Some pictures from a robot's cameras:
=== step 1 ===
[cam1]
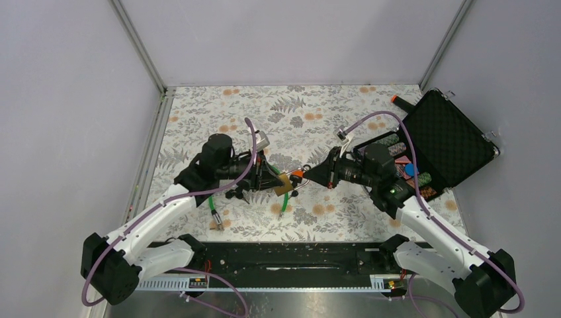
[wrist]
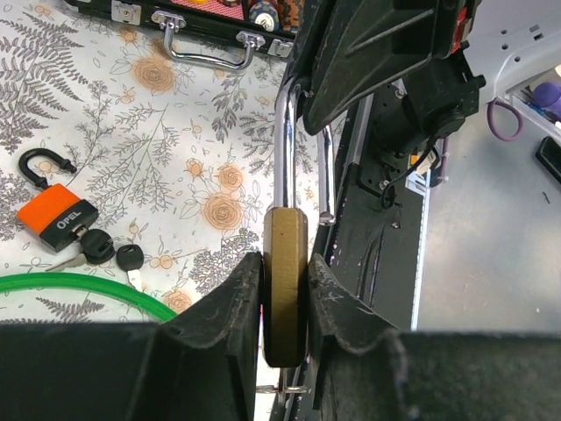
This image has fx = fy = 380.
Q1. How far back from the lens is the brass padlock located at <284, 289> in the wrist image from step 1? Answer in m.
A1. 0.117 m

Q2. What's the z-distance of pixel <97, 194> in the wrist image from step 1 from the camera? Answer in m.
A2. 0.348 m

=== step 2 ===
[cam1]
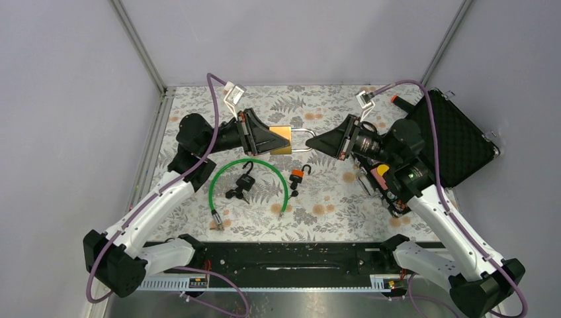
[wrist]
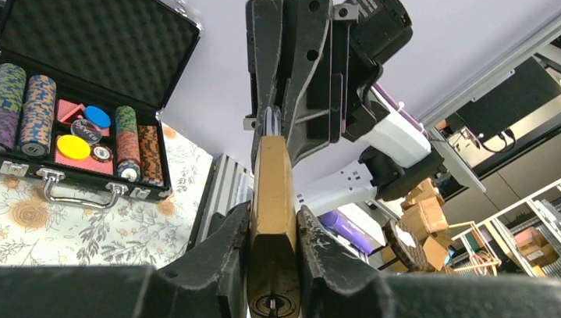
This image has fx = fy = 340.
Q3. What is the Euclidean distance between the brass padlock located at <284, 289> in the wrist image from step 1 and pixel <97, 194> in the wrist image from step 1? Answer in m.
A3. 0.288 m

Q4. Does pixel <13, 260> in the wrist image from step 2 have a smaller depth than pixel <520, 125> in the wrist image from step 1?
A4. yes

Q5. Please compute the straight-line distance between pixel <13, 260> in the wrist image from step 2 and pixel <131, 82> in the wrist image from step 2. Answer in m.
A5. 0.396 m

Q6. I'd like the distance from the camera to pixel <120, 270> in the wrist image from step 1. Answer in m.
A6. 0.332 m

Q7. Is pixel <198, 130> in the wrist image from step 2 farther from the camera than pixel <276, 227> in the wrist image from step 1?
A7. yes

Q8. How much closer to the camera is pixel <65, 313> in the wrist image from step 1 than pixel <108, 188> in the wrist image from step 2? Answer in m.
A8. 0.234 m

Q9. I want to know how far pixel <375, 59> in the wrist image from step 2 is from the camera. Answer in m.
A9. 0.323 m

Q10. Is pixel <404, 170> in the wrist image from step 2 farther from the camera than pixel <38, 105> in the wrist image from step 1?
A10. yes

